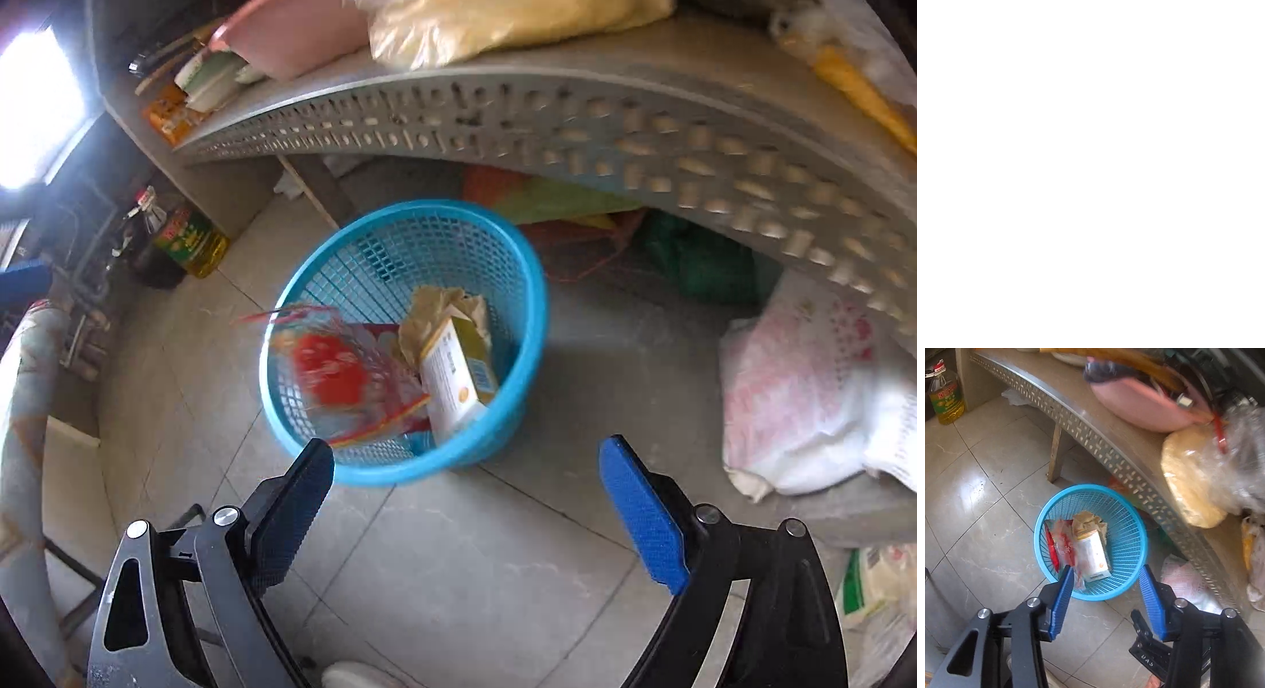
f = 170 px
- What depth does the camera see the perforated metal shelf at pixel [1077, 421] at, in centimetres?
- It's roughly 26.4 cm from the lens.
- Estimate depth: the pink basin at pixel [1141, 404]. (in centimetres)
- 21.0 cm from the camera.
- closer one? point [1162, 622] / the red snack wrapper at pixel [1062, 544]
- Point [1162, 622] is closest.
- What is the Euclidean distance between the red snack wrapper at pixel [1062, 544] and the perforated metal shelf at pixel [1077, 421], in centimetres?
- Approximately 24.8 cm.
